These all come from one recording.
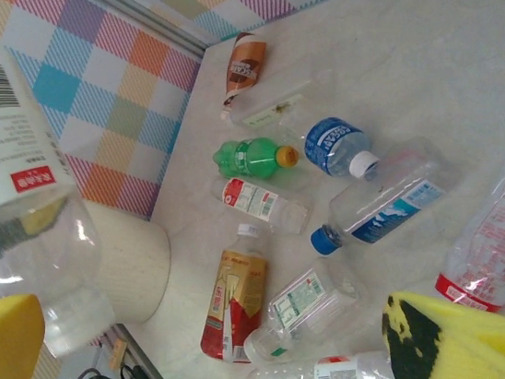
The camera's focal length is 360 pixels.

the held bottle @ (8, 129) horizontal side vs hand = left
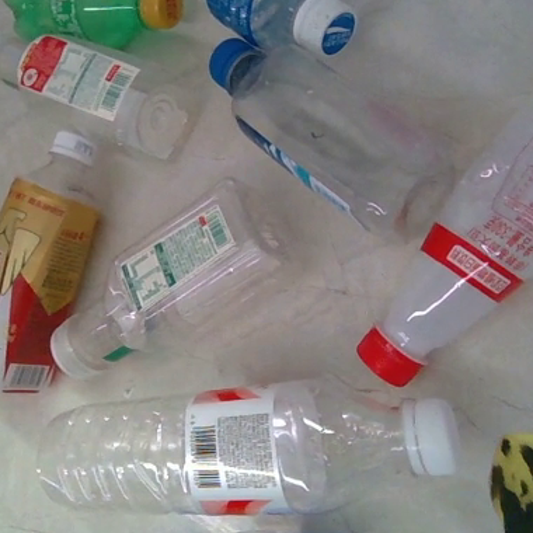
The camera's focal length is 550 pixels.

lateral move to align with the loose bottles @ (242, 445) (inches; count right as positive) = 0.6
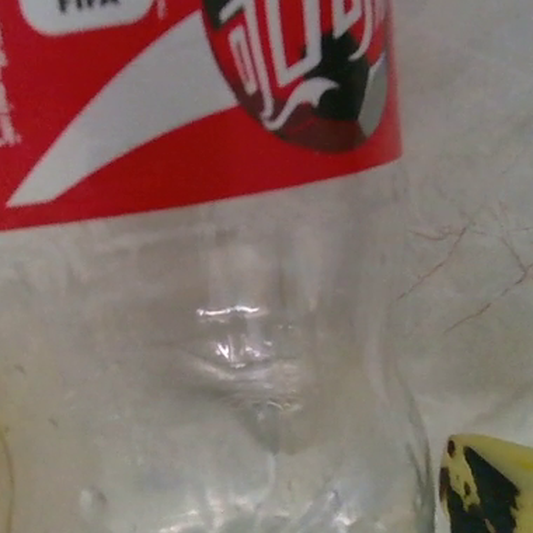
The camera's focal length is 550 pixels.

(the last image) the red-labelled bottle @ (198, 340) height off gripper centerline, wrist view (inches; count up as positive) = 1.0
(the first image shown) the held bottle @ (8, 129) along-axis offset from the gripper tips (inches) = 4.4
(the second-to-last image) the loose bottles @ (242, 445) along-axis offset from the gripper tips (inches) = 4.8
